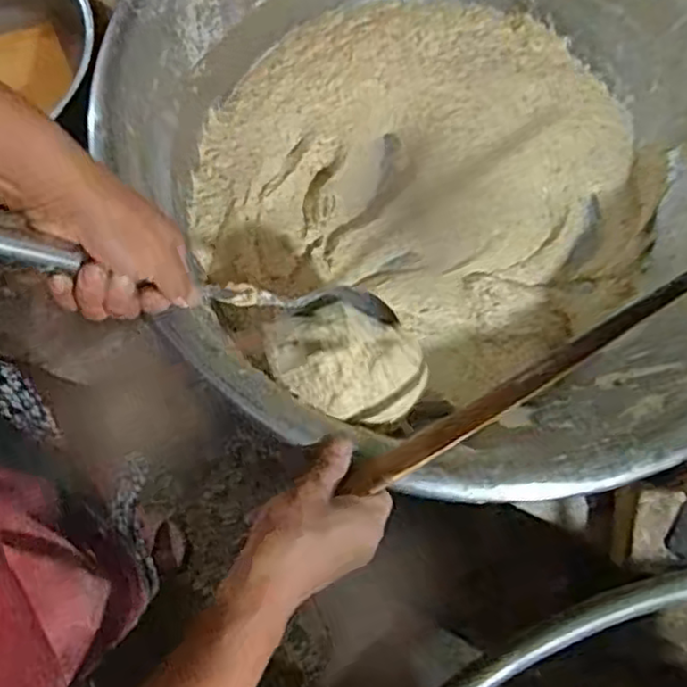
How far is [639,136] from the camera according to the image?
770 mm

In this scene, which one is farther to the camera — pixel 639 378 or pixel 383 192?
pixel 383 192

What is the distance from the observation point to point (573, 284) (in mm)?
734

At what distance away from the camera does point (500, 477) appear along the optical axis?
50.7 cm

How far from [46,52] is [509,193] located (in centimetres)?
49.4

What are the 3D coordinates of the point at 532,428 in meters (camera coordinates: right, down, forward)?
(0.161, 0.074, 0.634)

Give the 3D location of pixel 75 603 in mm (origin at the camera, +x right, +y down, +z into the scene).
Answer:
(-151, 146, 380)

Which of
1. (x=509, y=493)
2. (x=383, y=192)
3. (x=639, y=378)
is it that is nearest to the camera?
(x=509, y=493)

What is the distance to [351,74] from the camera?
746 mm

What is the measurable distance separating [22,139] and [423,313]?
17.28 inches

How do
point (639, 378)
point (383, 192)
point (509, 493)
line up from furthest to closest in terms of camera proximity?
point (383, 192) > point (639, 378) > point (509, 493)

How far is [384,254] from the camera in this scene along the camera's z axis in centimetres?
71.3

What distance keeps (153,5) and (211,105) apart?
0.141m

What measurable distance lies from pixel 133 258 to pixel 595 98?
0.589 m

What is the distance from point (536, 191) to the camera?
75.0 centimetres

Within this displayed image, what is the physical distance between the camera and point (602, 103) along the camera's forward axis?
0.777 m

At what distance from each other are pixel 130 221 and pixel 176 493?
98.1cm

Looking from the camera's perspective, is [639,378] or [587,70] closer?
[639,378]

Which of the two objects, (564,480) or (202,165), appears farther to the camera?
(202,165)

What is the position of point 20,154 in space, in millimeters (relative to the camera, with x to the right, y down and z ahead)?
(-166, -96, 339)

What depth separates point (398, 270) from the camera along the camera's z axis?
0.714m

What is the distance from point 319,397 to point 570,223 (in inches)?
15.20

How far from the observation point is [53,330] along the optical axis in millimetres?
1339
